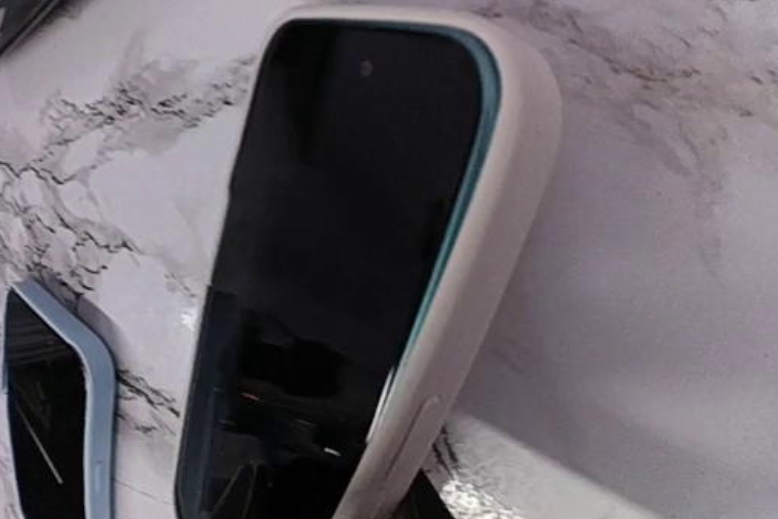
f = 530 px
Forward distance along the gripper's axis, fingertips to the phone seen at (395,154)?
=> The phone seen at (395,154) is 1.5 cm ahead.
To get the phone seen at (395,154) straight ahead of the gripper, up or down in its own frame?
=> Move up.
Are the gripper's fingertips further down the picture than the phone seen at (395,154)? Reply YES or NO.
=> YES.
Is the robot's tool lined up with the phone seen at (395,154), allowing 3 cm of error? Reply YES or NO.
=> NO
